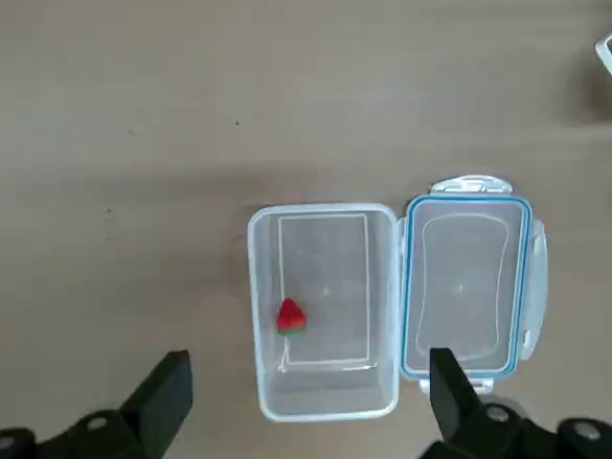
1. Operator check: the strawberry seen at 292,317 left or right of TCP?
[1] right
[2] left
[2]
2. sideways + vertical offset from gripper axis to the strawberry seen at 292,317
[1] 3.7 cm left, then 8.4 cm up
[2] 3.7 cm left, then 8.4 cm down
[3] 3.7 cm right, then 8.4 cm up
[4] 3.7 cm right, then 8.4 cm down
[2]
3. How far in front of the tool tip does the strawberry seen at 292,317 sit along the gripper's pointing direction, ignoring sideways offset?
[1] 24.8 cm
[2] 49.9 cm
[1]
